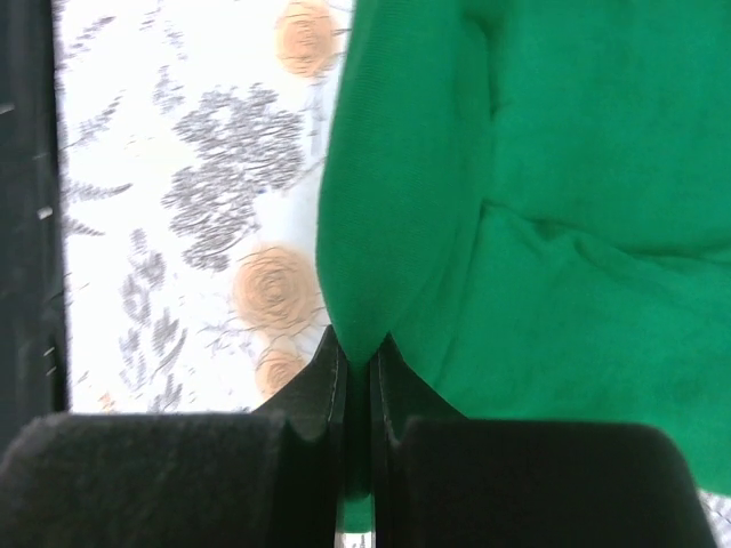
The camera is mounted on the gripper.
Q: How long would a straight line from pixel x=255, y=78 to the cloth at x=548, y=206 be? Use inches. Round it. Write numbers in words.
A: Five inches.
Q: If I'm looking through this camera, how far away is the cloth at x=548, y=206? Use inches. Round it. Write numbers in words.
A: Seven inches.
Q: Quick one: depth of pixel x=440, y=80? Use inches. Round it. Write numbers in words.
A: Six inches.
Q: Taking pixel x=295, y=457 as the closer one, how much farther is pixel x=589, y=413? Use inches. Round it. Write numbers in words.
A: Five inches.
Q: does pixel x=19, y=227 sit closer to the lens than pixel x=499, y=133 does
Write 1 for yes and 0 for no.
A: 0
